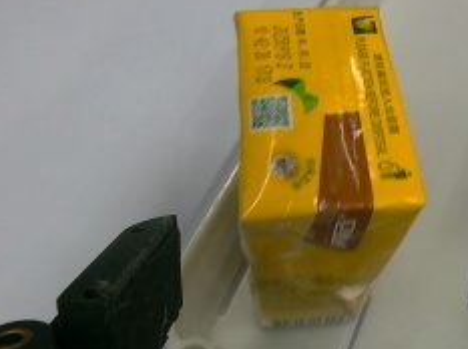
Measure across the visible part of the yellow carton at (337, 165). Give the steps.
Actual size ≈ 4.2 cm
Opposite edges: (240, 168), (417, 164)
Size in pixels = sqrt((417 - 240)^2 + (168 - 164)^2) = 177 px
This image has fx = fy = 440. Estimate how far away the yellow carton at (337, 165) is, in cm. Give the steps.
Depth = focal length * actual size / size in pixels = 440 * 4.2 / 177 = 10.4 cm
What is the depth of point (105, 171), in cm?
22.7
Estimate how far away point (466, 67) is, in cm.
25.4
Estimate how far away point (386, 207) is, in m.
0.099
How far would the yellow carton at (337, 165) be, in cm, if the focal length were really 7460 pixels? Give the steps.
Depth = focal length * actual size / size in pixels = 7460 * 4.2 / 177 = 177.0 cm
